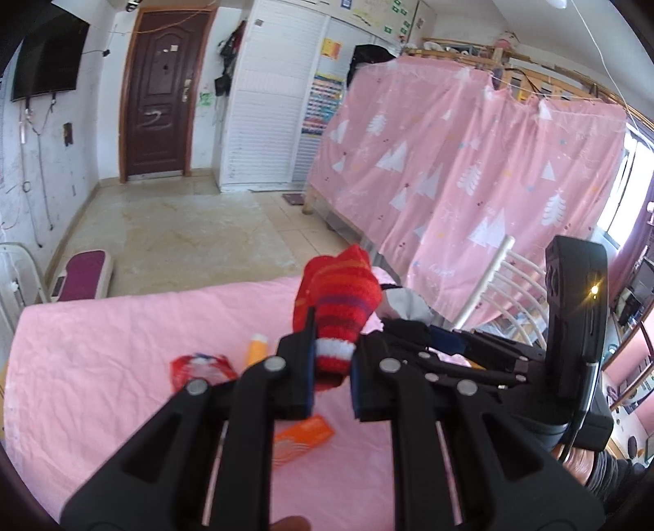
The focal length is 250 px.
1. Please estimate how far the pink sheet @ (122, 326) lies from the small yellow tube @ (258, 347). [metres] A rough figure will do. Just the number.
0.17
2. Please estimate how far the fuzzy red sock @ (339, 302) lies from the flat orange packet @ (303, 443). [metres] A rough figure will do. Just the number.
0.14
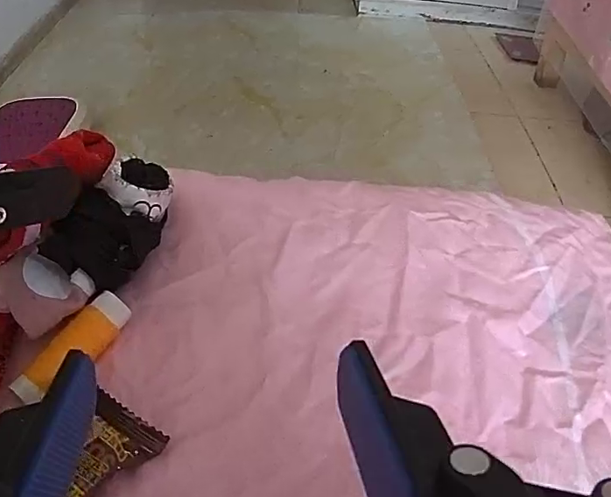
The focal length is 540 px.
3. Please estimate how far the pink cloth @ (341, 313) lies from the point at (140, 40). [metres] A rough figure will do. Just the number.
2.17
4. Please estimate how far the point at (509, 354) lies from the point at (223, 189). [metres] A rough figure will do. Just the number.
0.16
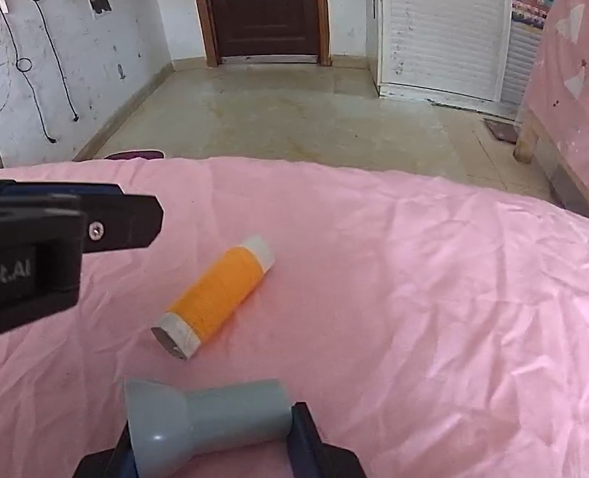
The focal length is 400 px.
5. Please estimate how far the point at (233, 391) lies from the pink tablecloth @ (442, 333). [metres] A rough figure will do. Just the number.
0.08
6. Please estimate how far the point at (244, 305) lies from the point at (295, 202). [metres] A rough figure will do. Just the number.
0.07
